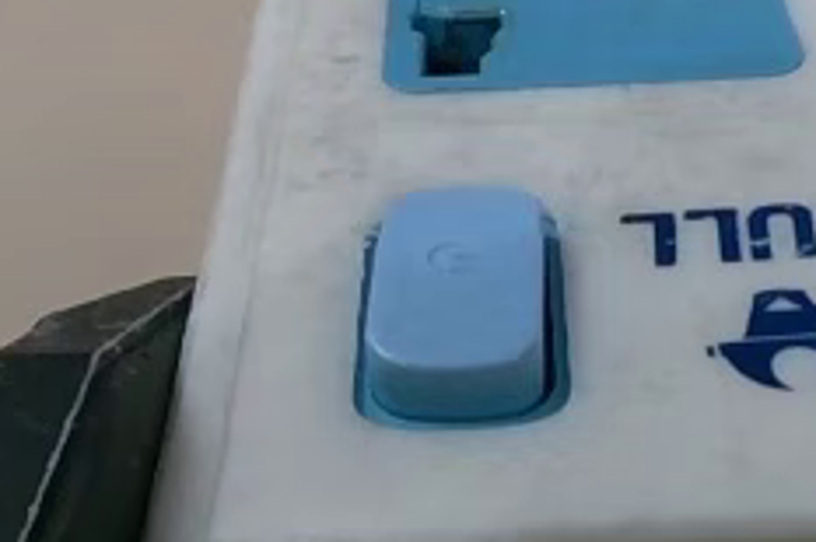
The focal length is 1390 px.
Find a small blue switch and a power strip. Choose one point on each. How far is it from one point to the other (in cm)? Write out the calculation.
Small blue switch: at (460, 260), depth ≈ 8.3 cm
Power strip: at (639, 435), depth ≈ 7.7 cm
Offset in the image plane ≈ 1.4 cm
Depth offset = 8.3 − 7.7 = 0.6 cm
Straight-line distance = √(offset in the image plane² + depth offset²) = √(1.4² + 0.6²) = 1.5 cm
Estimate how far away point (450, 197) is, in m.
0.087
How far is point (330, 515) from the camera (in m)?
0.073
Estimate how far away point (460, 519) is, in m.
0.073
